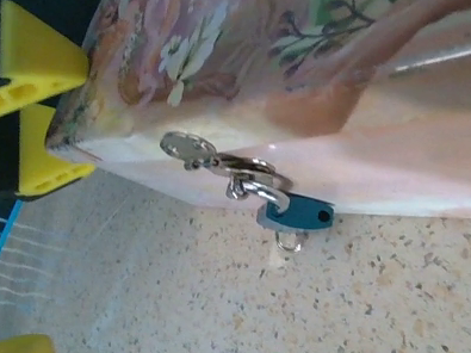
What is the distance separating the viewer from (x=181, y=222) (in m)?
0.274

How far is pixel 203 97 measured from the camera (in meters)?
0.119

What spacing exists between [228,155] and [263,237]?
86 mm

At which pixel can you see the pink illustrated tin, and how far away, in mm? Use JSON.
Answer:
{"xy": [421, 38], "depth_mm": 70}

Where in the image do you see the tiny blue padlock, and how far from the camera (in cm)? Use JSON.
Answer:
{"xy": [299, 213], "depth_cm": 16.3}

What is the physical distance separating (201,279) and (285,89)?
6.44 inches

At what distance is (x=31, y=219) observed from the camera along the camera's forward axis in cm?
52.2

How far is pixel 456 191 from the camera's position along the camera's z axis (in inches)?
4.60

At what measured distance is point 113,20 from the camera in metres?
0.207

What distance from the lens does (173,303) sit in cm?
25.0

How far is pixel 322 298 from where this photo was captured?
6.85 inches

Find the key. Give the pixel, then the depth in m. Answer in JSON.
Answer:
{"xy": [289, 241], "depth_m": 0.198}

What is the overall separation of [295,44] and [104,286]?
0.880ft

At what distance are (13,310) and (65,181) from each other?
0.239 m

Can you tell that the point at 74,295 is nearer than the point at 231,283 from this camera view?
No

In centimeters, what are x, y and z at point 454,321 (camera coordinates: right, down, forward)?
(6.5, 4.3, 13.2)

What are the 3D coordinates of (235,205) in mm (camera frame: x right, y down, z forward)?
(0, 14, 225)

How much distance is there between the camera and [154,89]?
0.144 m

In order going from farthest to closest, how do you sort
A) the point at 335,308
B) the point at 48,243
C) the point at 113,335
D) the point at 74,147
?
the point at 48,243 → the point at 113,335 → the point at 74,147 → the point at 335,308

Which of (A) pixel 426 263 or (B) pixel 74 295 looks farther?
(B) pixel 74 295
